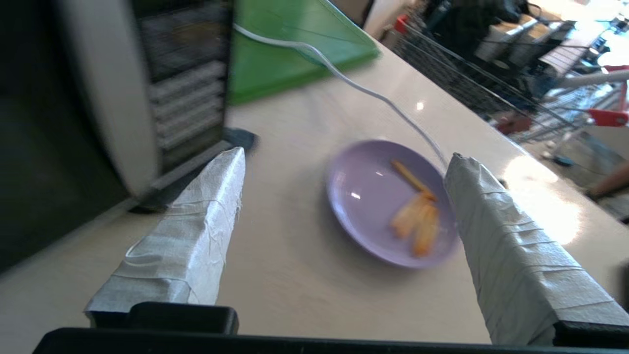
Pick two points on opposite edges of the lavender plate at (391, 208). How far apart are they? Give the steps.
Physical span ≈ 19.4 cm
Opposite edges: (370, 140), (410, 268)
Span in the image = √((410 - 370)² + (268 - 140)²) = 134 px
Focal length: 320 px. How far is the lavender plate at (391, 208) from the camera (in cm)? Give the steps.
Depth = focal length × physical span / span in the image = 320 × 19.4 / 134 = 46.3 cm
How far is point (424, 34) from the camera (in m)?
1.043
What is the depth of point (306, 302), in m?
0.336
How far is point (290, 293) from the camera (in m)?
0.335
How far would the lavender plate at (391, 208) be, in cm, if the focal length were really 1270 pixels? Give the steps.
Depth = focal length × physical span / span in the image = 1270 × 19.4 / 134 = 183.9 cm
